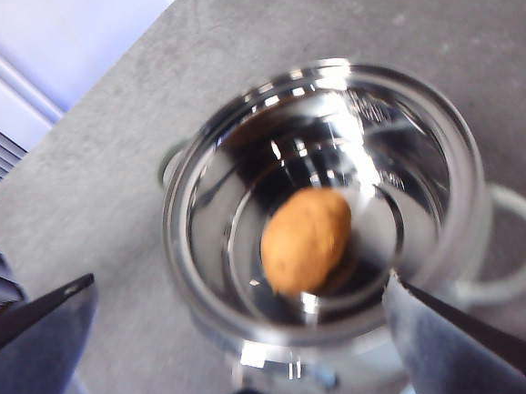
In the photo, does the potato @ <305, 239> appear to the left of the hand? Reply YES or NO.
NO.
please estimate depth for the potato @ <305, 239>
Around 31.8 centimeters.
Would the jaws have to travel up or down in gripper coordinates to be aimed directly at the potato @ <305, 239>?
Down.
